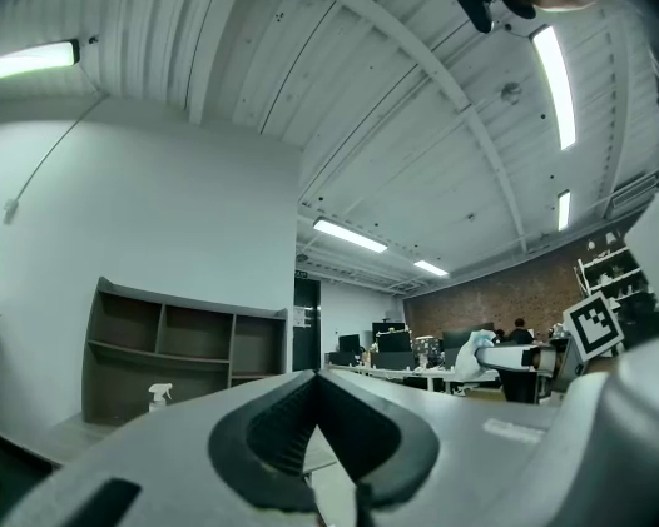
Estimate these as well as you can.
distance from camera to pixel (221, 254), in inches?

35.3in

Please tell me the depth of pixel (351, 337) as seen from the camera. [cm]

328.2cm

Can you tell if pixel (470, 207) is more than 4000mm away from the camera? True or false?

false

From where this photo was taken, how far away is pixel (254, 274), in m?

0.973m

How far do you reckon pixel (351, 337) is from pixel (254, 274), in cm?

276.5cm

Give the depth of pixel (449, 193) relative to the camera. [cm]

222.7cm

